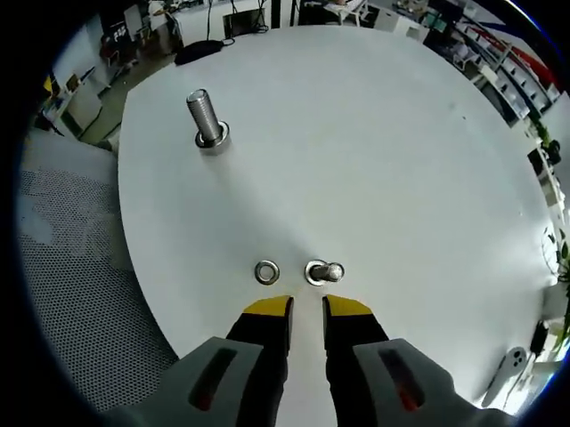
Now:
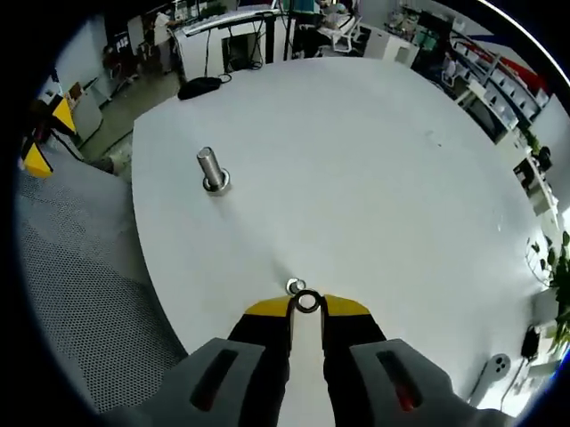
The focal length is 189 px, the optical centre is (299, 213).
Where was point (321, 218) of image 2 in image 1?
[346, 181]
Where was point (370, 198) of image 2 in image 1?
[400, 162]
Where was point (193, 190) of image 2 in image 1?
[186, 152]
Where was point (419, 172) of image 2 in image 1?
[446, 141]
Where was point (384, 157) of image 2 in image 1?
[410, 121]
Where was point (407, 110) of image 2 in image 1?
[426, 80]
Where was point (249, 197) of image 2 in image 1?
[254, 154]
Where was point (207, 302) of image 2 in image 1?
[198, 291]
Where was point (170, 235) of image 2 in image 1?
[155, 206]
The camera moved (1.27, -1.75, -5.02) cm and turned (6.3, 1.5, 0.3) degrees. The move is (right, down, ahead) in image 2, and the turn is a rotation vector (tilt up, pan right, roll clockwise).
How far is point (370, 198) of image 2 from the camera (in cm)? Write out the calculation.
In image 1: (400, 162)
Lens distortion: too large to triangulate
Depth by eye ≈ 24.4 cm
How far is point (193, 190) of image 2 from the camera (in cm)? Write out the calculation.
In image 1: (186, 152)
Lens distortion: too large to triangulate
Depth by eye ≈ 22.4 cm
